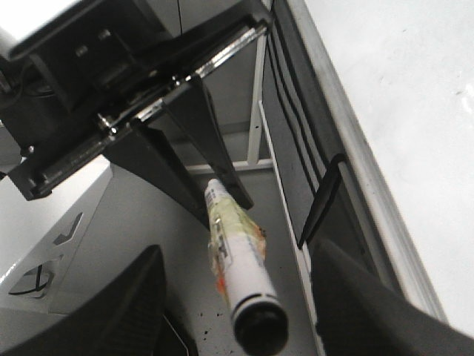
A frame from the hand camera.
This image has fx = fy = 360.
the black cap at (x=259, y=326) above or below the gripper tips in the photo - Below.
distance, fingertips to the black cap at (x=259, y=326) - 3.4 centimetres.
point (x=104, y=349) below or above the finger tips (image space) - Below.
